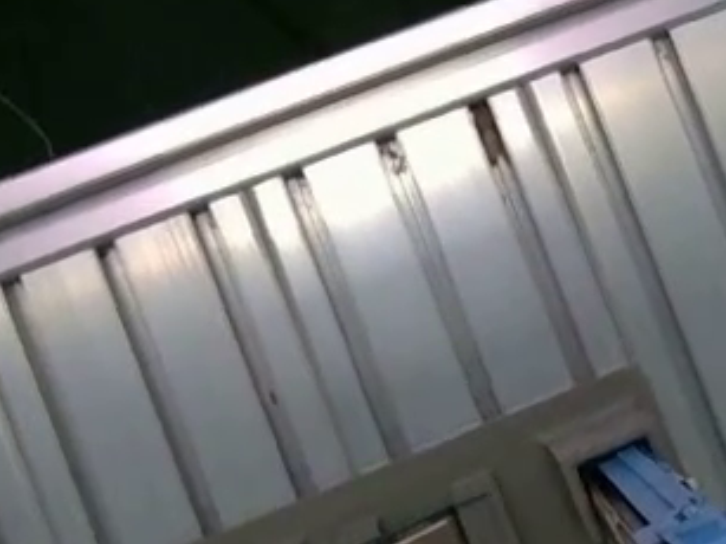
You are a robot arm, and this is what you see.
[INFO] camera depth of the point at column 722, row 282 (centimetres): 37.1
[INFO] depth to the point at column 74, row 462 (centimetres): 38.9
[INFO] the point at column 31, row 452 camera depth (centimetres): 38.8
